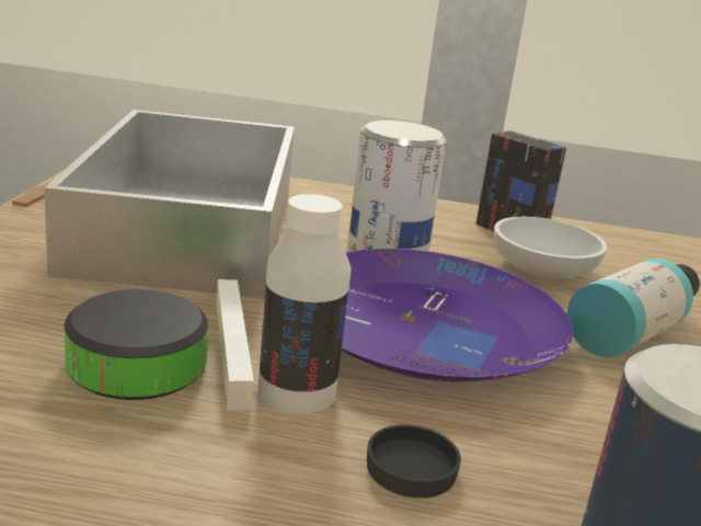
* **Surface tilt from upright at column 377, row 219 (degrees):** 0
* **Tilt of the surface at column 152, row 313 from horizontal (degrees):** 0
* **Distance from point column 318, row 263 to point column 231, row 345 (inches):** 3.7
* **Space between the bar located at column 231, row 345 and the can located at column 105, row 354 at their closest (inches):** 0.4
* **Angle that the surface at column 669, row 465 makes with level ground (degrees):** 90
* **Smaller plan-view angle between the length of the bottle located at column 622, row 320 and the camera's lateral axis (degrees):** 44
